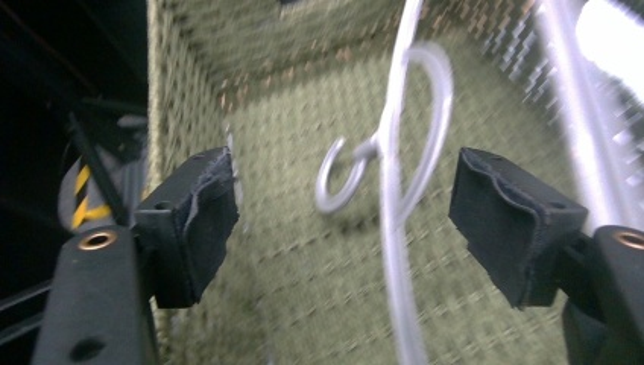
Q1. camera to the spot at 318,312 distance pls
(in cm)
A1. 22.5

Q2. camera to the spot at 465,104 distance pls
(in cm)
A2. 28.4

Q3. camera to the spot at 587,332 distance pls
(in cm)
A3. 6.6

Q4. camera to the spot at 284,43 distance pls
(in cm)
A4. 31.9

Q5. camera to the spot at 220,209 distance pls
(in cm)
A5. 9.6

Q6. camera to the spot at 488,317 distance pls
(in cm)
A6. 20.6

